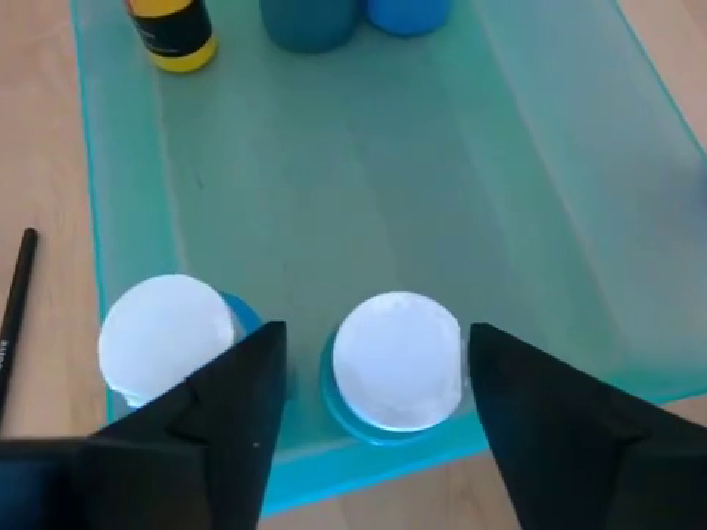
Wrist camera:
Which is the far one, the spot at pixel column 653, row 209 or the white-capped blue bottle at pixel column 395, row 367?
The spot at pixel column 653, row 209 is deeper.

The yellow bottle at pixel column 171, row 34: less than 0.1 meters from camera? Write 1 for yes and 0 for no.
0

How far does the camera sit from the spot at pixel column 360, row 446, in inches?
Estimated at 7.1 inches.

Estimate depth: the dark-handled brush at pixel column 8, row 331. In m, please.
0.188 meters.

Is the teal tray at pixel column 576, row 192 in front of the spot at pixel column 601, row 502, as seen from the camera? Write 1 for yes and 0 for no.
0

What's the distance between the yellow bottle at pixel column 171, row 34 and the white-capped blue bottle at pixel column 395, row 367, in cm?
Around 18.8 centimeters, point to point.

